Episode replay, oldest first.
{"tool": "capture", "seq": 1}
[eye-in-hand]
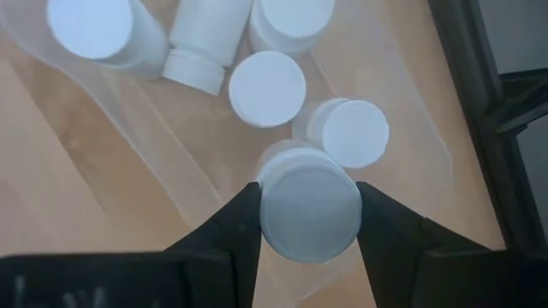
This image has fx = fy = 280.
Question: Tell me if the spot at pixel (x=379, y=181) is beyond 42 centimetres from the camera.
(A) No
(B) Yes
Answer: A

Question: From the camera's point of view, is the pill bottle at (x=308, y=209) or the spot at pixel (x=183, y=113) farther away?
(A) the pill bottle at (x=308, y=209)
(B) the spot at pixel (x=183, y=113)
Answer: B

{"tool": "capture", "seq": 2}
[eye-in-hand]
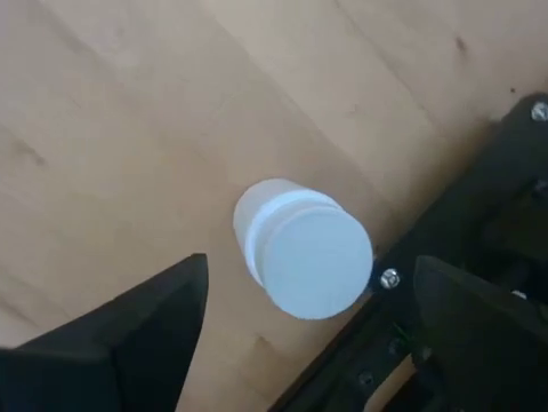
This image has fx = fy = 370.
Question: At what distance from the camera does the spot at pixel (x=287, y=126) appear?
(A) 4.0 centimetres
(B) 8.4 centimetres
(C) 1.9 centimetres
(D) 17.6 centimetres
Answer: D

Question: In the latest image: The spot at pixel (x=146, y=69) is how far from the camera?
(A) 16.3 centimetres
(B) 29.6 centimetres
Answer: A

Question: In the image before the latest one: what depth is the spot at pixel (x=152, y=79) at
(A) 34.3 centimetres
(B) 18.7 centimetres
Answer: B

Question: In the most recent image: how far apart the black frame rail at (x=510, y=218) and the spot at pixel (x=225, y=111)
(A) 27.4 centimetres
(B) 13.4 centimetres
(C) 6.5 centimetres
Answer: B

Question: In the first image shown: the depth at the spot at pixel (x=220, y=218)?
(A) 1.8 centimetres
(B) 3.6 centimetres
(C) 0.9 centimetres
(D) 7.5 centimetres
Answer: D

